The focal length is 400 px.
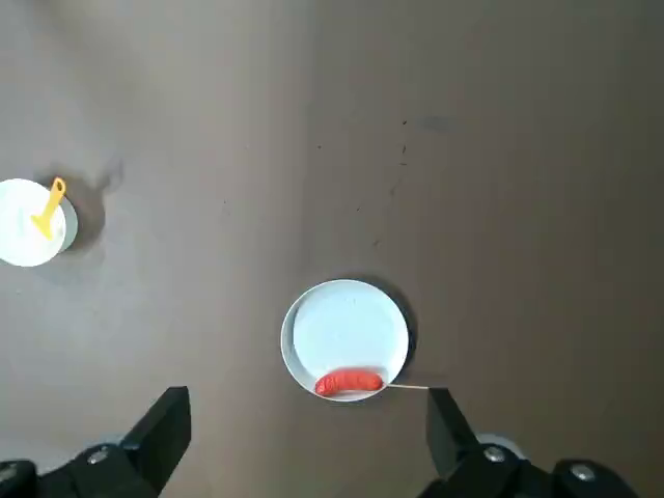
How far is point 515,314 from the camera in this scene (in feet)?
1.91

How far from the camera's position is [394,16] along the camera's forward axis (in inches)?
21.11

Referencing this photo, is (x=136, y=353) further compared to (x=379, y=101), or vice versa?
(x=136, y=353)

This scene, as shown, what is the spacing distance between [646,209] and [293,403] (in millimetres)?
581

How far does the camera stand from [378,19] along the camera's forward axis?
53.7 cm

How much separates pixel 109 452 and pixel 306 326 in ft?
1.63

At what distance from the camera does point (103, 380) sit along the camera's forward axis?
616mm

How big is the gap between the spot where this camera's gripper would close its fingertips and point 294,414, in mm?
501

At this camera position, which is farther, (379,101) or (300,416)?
(300,416)

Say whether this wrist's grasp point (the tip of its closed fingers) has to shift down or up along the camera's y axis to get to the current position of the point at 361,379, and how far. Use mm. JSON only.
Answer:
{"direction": "down", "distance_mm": 130}

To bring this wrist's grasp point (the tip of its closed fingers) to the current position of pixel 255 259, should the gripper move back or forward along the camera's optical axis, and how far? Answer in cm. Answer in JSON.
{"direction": "forward", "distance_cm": 42.9}

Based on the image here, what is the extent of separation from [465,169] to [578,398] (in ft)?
1.26

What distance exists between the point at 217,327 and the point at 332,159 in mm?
300

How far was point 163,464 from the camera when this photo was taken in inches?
4.60

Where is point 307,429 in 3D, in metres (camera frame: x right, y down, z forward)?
(-0.040, 0.274, 0.616)

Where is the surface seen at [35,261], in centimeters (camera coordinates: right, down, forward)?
(-41.4, 1.6, 55.4)

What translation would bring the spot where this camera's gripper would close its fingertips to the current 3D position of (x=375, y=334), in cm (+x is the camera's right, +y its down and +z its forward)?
(6.9, 6.8, 43.3)

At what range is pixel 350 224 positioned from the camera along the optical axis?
57.4cm

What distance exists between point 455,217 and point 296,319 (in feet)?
0.89

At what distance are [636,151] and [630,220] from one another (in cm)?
9.4

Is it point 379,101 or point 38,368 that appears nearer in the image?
point 379,101

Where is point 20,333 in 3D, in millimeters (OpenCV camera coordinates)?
(-480, 127, 611)

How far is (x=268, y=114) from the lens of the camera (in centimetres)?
55.8

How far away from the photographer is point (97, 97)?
0.56 m

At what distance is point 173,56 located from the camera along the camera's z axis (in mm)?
552
